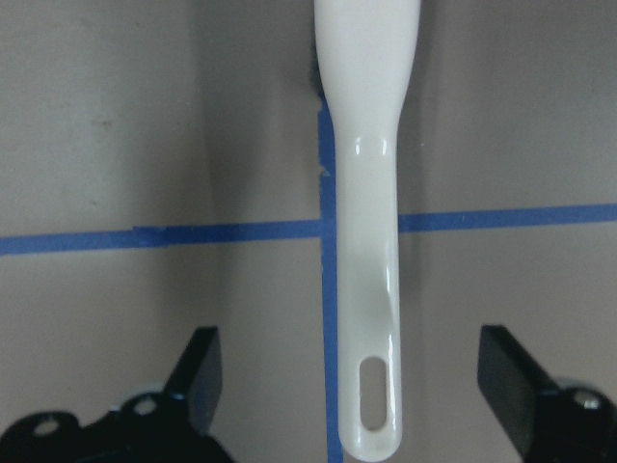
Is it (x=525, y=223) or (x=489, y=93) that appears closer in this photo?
(x=489, y=93)

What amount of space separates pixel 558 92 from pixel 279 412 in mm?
232

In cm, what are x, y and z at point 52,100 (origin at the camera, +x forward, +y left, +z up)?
(21.3, 12.5, 6.1)

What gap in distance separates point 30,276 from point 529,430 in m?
0.24

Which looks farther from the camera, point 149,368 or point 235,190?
point 149,368

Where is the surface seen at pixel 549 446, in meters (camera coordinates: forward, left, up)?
(0.079, -0.041, -0.038)

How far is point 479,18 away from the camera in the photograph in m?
0.21

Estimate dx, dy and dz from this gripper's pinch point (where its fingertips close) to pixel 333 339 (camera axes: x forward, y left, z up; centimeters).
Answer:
(9.7, 0.2, -2.3)

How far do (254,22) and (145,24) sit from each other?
0.162 ft

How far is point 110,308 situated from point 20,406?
0.286 ft

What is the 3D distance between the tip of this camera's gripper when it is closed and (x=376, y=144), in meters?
0.07

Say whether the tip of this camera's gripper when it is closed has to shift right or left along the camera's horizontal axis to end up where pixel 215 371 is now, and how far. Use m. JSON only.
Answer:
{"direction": "left", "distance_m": 0.043}

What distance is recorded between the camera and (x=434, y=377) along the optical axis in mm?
266

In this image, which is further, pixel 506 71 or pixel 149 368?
pixel 149 368

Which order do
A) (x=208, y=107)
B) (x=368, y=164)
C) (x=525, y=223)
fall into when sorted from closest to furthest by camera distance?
(x=368, y=164), (x=208, y=107), (x=525, y=223)

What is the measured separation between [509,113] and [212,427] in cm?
24.2

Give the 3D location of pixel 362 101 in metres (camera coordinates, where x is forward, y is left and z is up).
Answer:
(0.164, -0.017, 0.047)

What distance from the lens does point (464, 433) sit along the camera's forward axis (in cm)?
27.9

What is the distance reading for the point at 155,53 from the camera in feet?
0.68

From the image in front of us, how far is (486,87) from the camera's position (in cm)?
21.9

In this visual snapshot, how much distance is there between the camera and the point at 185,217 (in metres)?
0.23

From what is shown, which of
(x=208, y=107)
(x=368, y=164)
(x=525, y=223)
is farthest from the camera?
(x=525, y=223)

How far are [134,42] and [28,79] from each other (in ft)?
0.17

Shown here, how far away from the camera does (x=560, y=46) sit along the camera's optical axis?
21.5cm

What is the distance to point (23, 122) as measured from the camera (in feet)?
0.70

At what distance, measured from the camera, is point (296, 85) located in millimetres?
215

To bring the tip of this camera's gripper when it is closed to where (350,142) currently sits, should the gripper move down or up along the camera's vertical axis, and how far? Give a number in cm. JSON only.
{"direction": "up", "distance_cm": 7.1}
